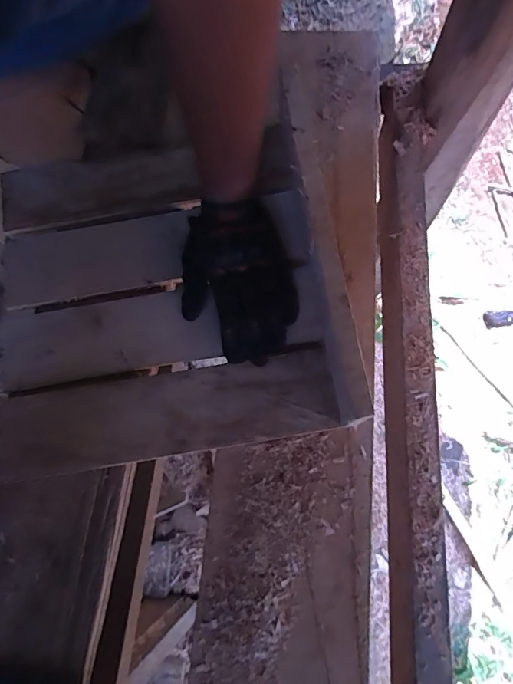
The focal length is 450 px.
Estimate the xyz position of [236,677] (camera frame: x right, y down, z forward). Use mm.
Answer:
(-18, 313, 437)

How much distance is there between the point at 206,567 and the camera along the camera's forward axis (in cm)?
46.0

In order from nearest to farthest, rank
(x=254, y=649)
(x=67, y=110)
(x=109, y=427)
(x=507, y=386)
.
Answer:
(x=254, y=649) < (x=109, y=427) < (x=67, y=110) < (x=507, y=386)

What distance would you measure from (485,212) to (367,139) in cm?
142.2

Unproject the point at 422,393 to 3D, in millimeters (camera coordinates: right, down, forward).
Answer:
(193, 59, 513)

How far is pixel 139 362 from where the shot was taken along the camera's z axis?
0.51 meters

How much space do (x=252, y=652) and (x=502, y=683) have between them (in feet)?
5.07

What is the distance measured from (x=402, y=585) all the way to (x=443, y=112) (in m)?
0.59

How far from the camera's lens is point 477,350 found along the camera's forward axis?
1650mm

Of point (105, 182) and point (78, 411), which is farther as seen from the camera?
point (105, 182)

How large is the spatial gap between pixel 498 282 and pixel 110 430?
1667 millimetres

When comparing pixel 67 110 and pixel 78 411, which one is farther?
pixel 67 110

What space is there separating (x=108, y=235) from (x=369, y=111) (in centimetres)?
38.8

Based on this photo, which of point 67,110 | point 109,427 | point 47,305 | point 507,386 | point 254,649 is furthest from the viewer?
point 507,386

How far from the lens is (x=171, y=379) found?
1.662ft

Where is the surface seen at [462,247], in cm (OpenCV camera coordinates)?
(79.1, -36.6, 166.3)

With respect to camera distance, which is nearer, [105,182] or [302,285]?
[302,285]

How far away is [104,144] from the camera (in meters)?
0.59

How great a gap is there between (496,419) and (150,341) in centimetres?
151.7

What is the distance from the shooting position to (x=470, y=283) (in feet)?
5.42

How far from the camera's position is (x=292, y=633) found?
0.44m

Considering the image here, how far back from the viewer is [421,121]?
605 mm

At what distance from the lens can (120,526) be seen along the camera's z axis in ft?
1.64
